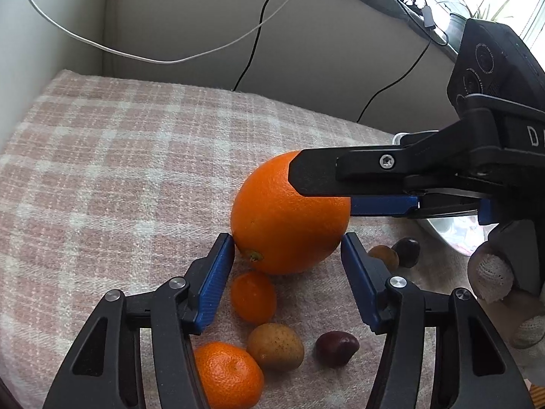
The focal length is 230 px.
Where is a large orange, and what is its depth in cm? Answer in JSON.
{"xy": [285, 230], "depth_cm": 10.1}
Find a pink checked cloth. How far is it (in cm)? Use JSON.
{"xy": [115, 183], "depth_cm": 12.2}
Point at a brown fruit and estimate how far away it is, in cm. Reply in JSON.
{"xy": [274, 345], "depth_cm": 8.8}
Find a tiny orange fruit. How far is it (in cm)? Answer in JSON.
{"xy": [253, 292], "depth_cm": 10.7}
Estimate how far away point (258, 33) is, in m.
0.289
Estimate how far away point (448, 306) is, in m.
0.060
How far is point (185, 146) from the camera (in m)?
0.165
